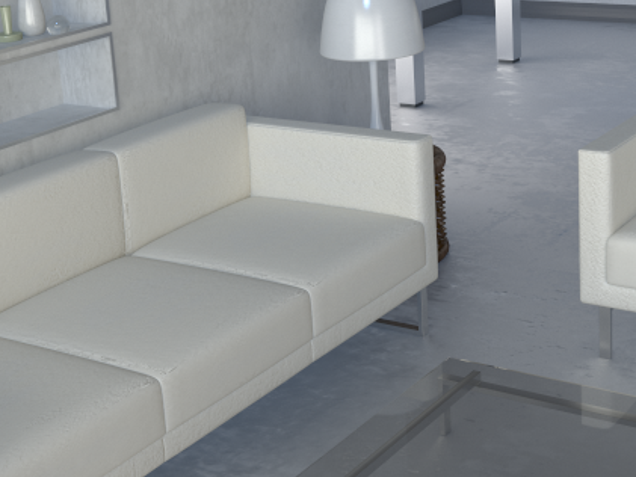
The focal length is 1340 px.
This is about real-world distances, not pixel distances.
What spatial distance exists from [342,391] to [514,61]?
4.14 metres

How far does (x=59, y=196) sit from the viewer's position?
3.43m

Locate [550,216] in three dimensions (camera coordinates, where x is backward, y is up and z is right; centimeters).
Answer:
(-487, 8, 85)

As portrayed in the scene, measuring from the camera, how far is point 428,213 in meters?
3.82

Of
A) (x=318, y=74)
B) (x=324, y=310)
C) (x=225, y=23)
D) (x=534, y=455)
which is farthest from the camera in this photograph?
(x=318, y=74)

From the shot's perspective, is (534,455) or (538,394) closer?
(534,455)

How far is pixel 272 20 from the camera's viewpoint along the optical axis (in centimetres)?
447

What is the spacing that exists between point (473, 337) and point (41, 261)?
1.27m

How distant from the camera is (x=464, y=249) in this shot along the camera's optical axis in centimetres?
460

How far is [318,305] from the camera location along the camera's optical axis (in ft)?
11.1

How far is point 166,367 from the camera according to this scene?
2.96 metres

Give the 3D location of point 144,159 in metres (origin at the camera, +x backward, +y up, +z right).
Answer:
(-3.68, 0.22, -0.48)

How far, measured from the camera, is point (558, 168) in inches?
214

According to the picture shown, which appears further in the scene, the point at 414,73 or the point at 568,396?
the point at 414,73

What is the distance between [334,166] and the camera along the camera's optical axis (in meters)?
3.91

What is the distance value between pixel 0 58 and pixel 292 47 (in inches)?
52.0

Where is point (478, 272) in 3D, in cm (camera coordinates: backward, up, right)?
(-439, -11, 52)

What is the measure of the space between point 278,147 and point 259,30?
23.1 inches

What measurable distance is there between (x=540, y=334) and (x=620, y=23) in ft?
15.9

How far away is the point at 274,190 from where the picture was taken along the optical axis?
4.07 m

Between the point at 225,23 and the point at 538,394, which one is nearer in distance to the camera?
the point at 538,394

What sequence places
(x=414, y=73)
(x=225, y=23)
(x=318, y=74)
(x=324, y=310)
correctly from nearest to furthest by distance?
(x=324, y=310), (x=225, y=23), (x=318, y=74), (x=414, y=73)

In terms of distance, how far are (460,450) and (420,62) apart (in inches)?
152
